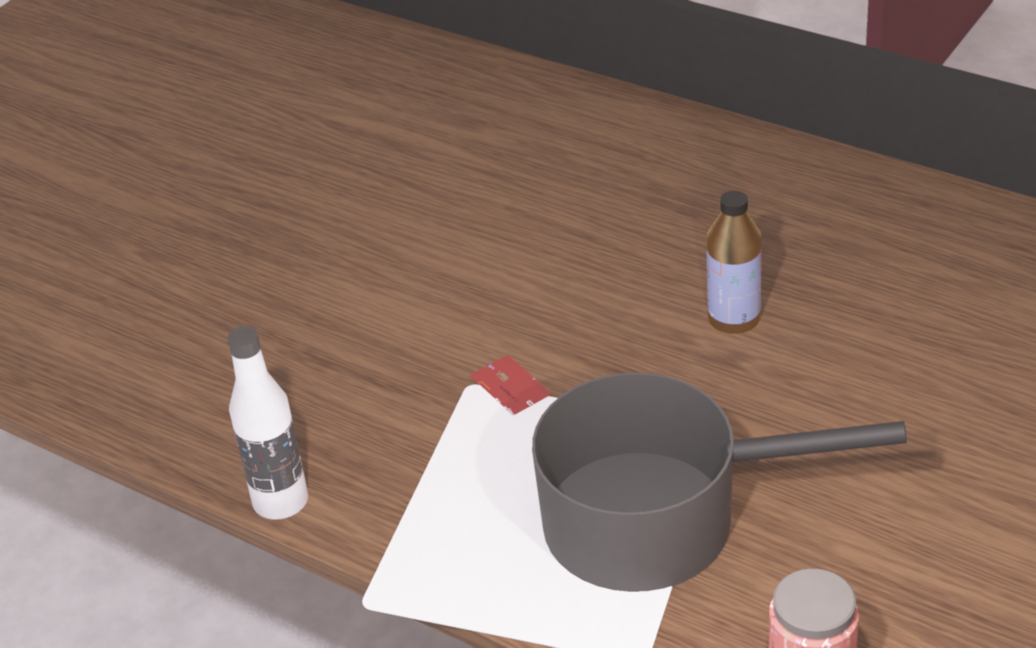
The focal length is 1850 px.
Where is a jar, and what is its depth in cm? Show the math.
Pixel: (813, 611)
Endpoints: (770, 608), (857, 608)
Apparent size = 857 - 770 = 87 px
Real size ~ 7.8 cm
Depth = focal length * real size / apparent size = 1850 * 7.8 / 87 = 165.9 cm
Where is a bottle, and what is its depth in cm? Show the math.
Pixel: (265, 432)
Endpoints: (234, 429), (291, 415)
Apparent size = sqrt((291 - 234)**2 + (429 - 415)**2) = 59 px
Real size ~ 5.9 cm
Depth = focal length * real size / apparent size = 1850 * 5.9 / 59 = 185.0 cm
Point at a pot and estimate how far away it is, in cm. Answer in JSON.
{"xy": [649, 468], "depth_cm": 196.3}
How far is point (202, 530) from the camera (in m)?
2.95
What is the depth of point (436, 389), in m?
2.09
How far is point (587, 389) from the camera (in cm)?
191.1
